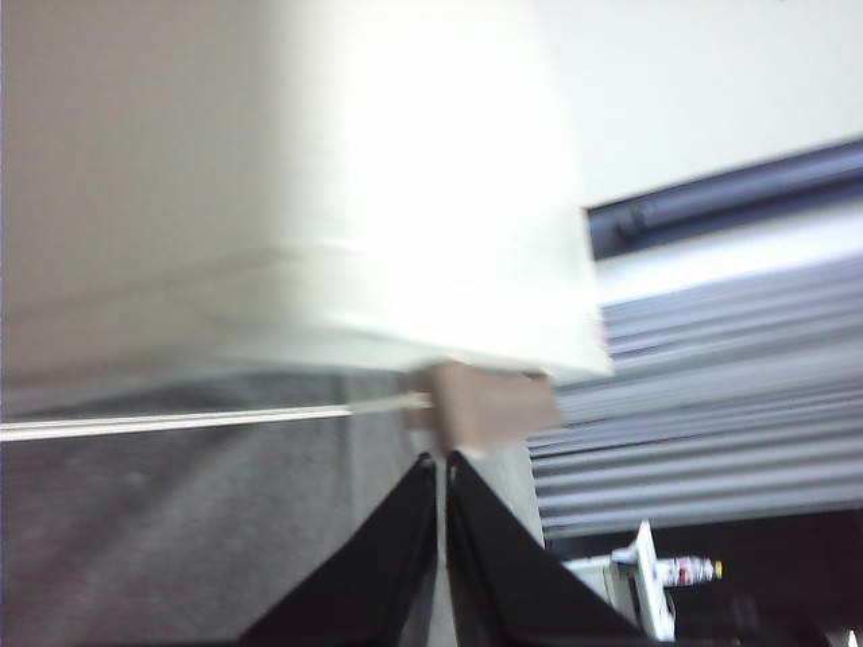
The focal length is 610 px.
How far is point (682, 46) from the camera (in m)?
0.861
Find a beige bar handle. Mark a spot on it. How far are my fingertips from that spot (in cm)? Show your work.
Where the fingertips would meet: at (441, 447), depth ≈ 13.3 cm
Beige bar handle: at (486, 405), depth ≈ 18.9 cm
Forward = object depth - fingertip depth = 18.9 - 13.3 = 5.6 cm
Right of the fingertips ≈ 1.4 cm
Down from the fingertips ≈ -0.2 cm
Total distance = √(forward² + right² + down²) = √(5.6² + 1.4² + (-0.2)²) = 5.8 cm
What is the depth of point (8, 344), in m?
0.125
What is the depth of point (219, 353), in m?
0.115
